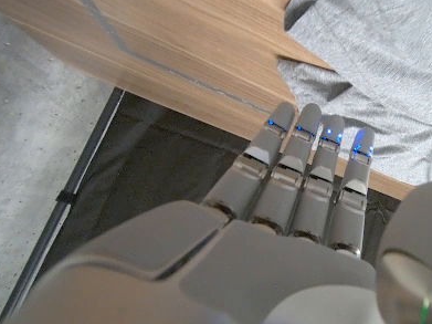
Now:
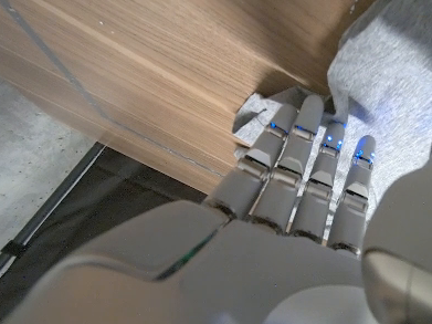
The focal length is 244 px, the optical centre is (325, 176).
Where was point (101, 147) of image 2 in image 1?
[120, 93]
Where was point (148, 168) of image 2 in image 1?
[172, 111]
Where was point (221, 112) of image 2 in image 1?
[265, 11]
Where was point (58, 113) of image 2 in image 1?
[70, 56]
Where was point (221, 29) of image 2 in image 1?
out of view
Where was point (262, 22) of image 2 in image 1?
out of view
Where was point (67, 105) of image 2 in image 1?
[81, 42]
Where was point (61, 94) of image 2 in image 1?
[73, 26]
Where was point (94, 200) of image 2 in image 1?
[127, 148]
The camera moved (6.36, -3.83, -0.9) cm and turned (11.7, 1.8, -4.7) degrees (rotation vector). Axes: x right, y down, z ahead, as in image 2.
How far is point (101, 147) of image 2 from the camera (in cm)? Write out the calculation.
In image 1: (120, 93)
Lens distortion: small, but non-square pixels can throw off triangulation
Depth ≈ 64.4 cm
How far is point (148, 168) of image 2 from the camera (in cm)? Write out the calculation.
In image 1: (172, 111)
Lens distortion: small, but non-square pixels can throw off triangulation
Depth ≈ 67.4 cm
